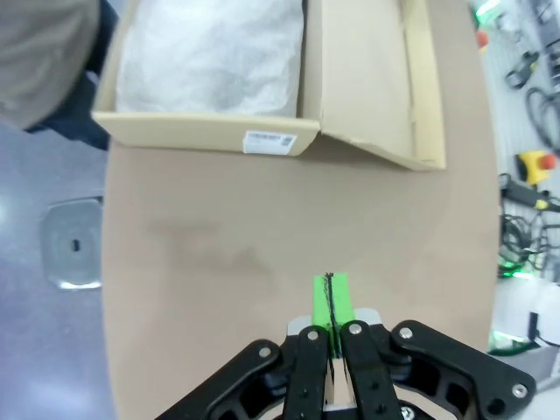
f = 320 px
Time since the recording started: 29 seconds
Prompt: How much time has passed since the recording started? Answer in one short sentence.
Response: 29 seconds have passed since the recording started.

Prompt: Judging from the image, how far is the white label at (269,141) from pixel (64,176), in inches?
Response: around 49.8 inches

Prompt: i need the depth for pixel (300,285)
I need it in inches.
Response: around 15.3 inches

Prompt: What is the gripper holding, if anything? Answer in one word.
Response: Nothing

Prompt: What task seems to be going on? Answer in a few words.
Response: Unpacking or packing a box

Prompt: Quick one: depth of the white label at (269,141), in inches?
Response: around 12.4 inches

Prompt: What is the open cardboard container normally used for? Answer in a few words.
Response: Packing and shipping items

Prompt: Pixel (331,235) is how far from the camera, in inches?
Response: around 15.7 inches

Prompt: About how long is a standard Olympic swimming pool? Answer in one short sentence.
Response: An Olympic swimming pool is 50 metres long.

